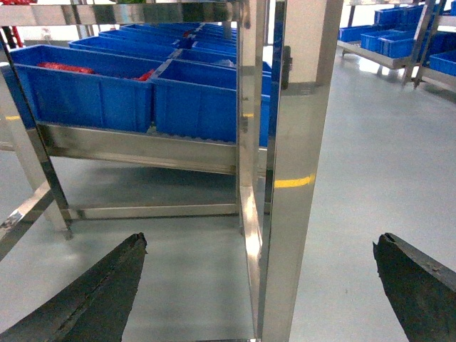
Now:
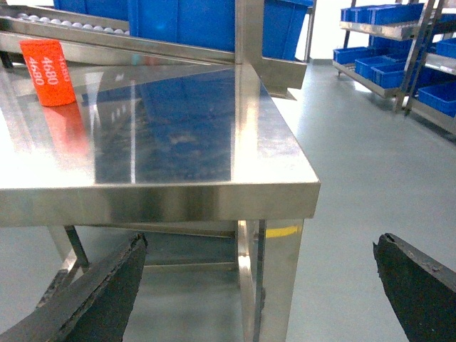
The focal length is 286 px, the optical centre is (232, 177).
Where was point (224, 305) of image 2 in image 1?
[223, 248]
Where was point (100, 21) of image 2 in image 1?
out of view
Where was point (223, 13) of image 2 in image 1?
out of view
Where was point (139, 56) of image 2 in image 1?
out of view
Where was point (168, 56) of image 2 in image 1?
out of view
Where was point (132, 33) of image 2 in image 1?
out of view
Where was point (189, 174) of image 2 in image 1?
out of view
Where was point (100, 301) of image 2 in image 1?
on the gripper
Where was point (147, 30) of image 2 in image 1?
out of view
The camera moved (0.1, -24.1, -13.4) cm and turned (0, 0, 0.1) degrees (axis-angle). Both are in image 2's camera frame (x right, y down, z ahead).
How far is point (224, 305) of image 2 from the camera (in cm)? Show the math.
Match in image 1: (223, 248)
Lens distortion: small
With the camera's turn undone = (223, 248) rotated by (0, 0, -0.1) degrees = (223, 248)
Disparity in y = 248 - 305 = -57 px
Pixels from centre = 248 - 177 = 71 px
Depth = (focal length * move down - pixels from centre * move ahead) / disparity = (286 * (-24.1) - 71 * (-13.4)) / (-57) = (-6892.6 - (-951.4)) / (-57) = -5941.2 / (-57) = 104.2 cm
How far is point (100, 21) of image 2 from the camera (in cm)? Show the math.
Match in image 1: out of view, so can't triangulate
Estimated depth ~ 107.8 cm
